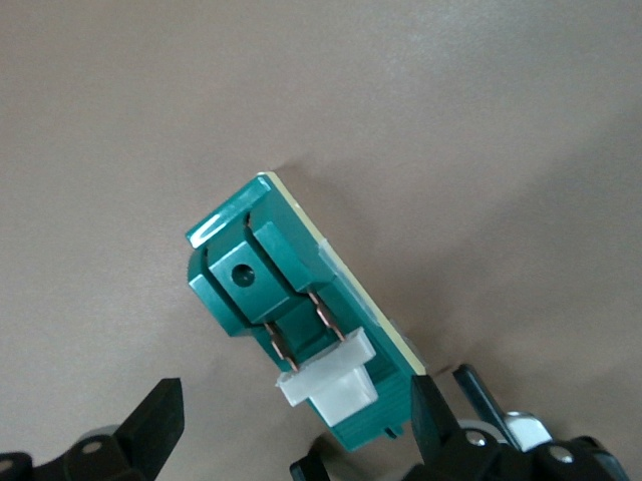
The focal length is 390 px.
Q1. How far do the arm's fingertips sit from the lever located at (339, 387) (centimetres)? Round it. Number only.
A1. 3

